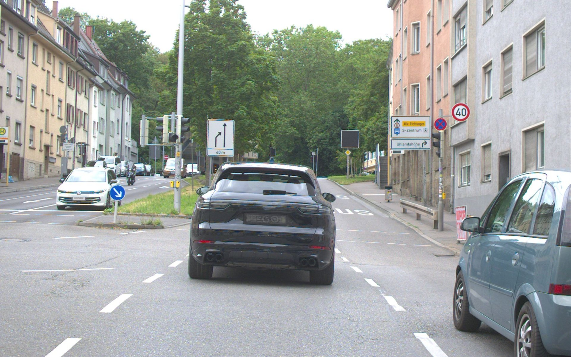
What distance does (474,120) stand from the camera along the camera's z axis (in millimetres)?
31926

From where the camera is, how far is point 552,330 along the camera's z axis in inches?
266

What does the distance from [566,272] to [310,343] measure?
287 centimetres

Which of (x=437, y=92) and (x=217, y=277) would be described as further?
(x=437, y=92)

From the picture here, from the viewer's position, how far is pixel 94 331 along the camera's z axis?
29.5 ft

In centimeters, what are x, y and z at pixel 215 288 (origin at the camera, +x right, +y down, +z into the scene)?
(-85, 141, 1280)

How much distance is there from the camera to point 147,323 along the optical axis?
374 inches

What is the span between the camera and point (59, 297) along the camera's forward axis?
1111 cm

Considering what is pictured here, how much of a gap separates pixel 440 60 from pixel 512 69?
15.2 metres

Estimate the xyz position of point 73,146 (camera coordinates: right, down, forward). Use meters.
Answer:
(-15.01, -2.01, 72.76)

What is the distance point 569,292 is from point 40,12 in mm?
71283

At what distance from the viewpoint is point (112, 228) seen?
26.6m

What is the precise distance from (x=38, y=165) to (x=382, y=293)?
62216mm

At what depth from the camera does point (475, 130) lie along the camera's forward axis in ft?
120

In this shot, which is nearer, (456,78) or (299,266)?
(299,266)

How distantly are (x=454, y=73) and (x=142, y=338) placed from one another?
3607 centimetres

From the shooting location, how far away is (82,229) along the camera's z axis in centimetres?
2553

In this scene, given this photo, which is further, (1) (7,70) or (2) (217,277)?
(1) (7,70)

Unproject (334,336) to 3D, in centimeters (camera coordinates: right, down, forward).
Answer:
(47, 148, 941)

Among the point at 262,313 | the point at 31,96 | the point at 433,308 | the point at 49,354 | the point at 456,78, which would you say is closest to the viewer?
the point at 49,354

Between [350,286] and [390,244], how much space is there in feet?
44.5

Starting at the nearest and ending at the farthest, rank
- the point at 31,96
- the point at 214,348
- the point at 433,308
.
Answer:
1. the point at 214,348
2. the point at 433,308
3. the point at 31,96

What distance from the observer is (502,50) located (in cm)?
3315
